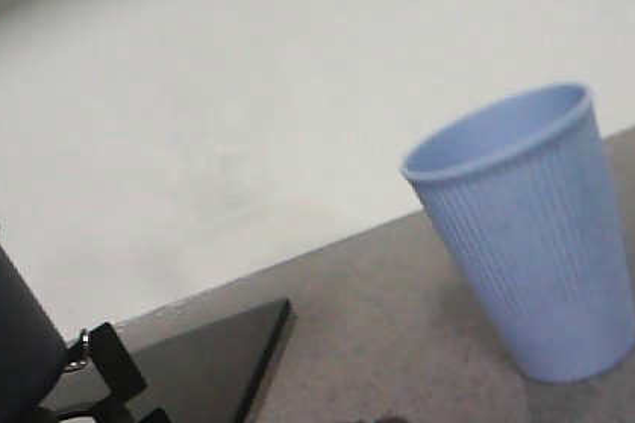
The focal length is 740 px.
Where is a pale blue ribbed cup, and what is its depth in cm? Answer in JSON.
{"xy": [511, 182], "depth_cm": 26.8}
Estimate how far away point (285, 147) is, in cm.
59.2
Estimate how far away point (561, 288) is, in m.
0.290
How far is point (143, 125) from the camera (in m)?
0.592
